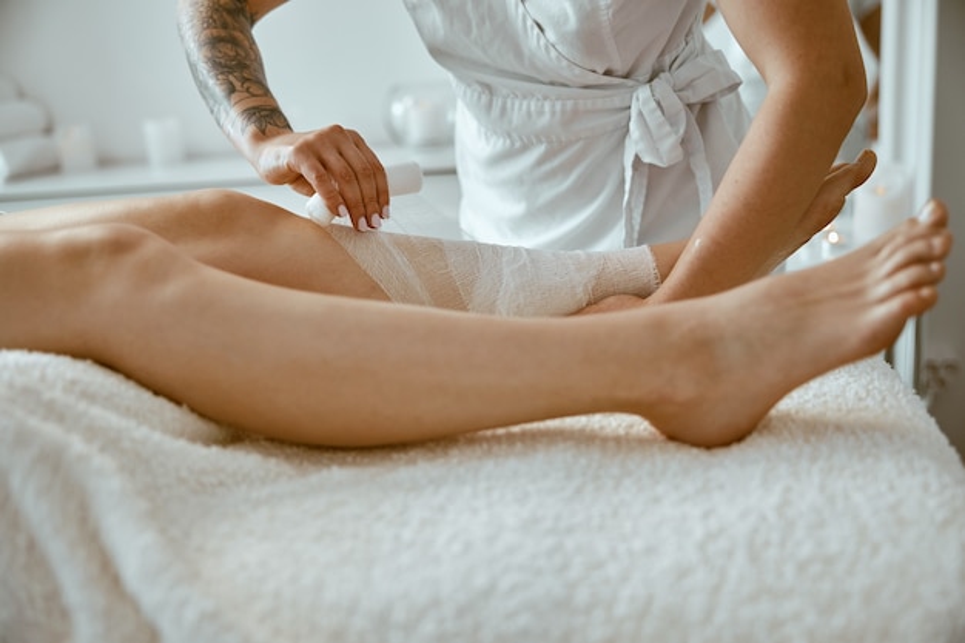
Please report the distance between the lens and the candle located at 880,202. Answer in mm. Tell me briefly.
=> Its depth is about 1728 millimetres.
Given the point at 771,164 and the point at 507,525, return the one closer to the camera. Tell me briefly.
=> That's the point at 507,525.
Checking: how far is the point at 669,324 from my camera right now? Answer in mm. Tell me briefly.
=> 964 millimetres from the camera.
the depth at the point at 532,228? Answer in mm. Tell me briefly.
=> Estimated at 1462 millimetres.
